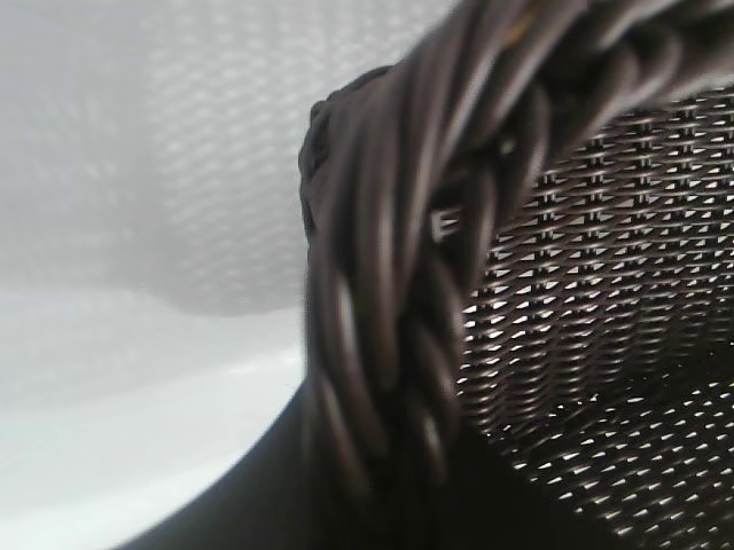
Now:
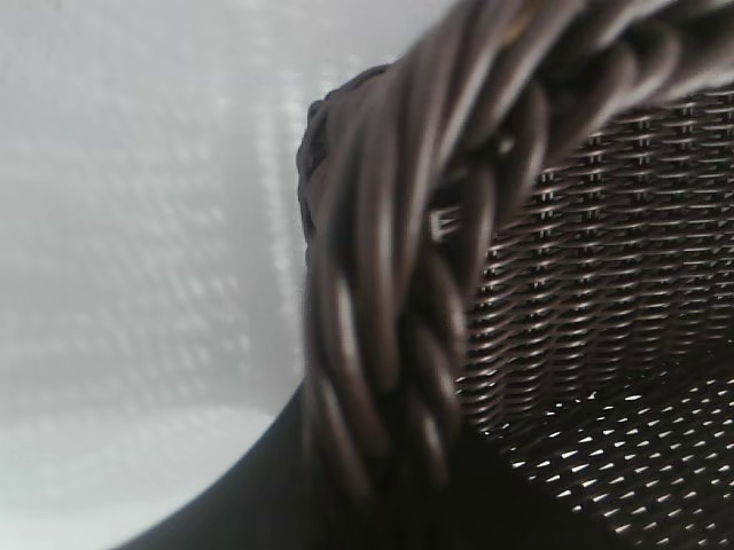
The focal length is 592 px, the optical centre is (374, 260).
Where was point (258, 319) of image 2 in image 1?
[273, 269]
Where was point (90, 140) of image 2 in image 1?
[153, 111]
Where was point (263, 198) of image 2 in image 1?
[282, 169]
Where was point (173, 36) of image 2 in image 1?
[221, 35]
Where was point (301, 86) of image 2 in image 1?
[317, 80]
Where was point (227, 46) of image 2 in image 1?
[262, 45]
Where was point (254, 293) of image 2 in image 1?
[271, 247]
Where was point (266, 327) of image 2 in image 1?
[279, 277]
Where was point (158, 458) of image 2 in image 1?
[186, 380]
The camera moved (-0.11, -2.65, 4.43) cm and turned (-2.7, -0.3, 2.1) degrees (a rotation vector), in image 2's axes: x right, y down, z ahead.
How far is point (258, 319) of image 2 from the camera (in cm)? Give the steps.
In image 1: (273, 269)
Lens distortion: small
Corrected for the turn = (273, 269) rotated by (2.7, 0.3, -2.1) degrees = (276, 245)
Shift in y = 245 - 319 = -74 px
Pixels from centre = 245 - 260 = -15 px
Depth = (focal length * move down - pixels from centre * move ahead) / shift = (592 * (-2.65) - (-15) * 4.43) / (-74) = (-1568.8 - (-66.45)) / (-74) = -1502.35 / (-74) = 20.3 cm
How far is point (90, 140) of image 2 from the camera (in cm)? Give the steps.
In image 1: (153, 111)
Lens distortion: small
Corrected for the turn = (153, 111) rotated by (2.7, 0.3, -2.1) degrees = (148, 90)
Shift in x = 148 - 90 = 58 px
Pixels from centre = 148 - 374 = -226 px
Depth = (focal length * move right - pixels from centre * move ahead) / shift = (592 * (-0.11) - (-226) * 4.43) / 58 = (-65.12 - (-1001.18)) / 58 = 936.06 / 58 = 16.1 cm
